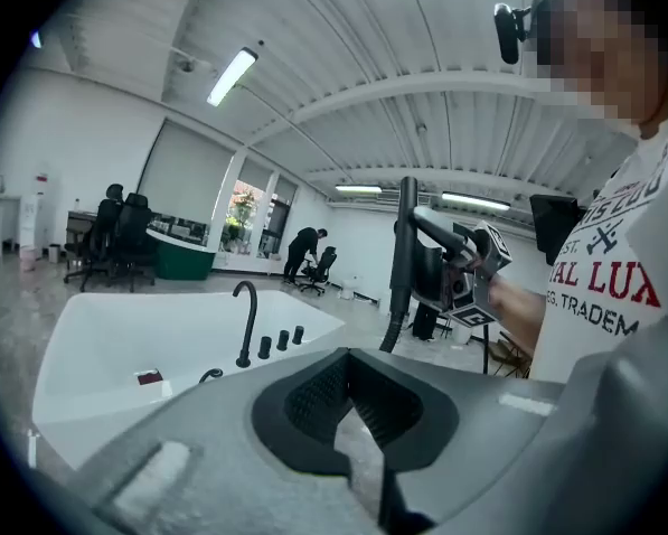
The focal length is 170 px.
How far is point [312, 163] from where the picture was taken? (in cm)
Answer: 345.2
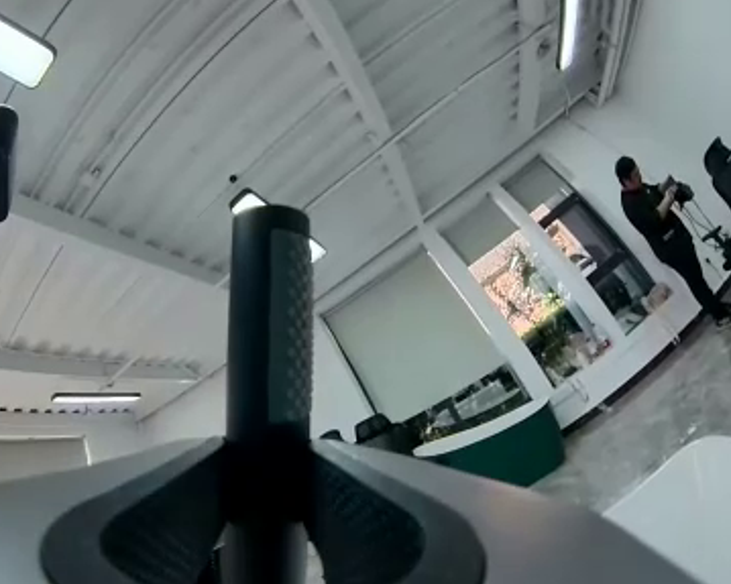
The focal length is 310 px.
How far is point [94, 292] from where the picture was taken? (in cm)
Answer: 182.4
